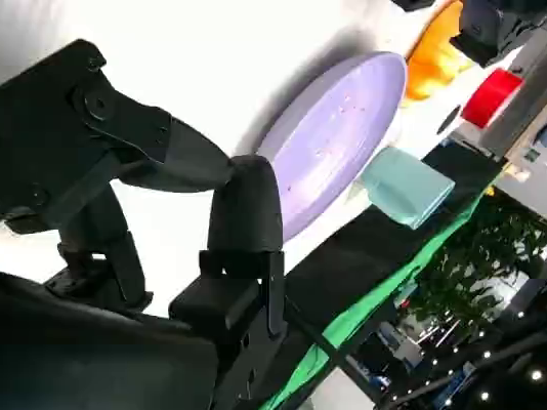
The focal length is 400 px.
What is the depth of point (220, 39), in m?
0.194
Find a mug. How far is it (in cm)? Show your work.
Pixel: (407, 185)
Edge pixels: (383, 212), (421, 162)
Size in pixels = sqrt((421 - 383)**2 + (212 - 162)**2) = 63 px
Real size ~ 8.0 cm
Depth = focal length * real size / size in pixels = 400 * 8.0 / 63 = 50.8 cm
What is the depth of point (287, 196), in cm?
39.3
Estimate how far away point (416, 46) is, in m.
0.374
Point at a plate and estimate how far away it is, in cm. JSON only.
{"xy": [338, 128], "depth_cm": 37.0}
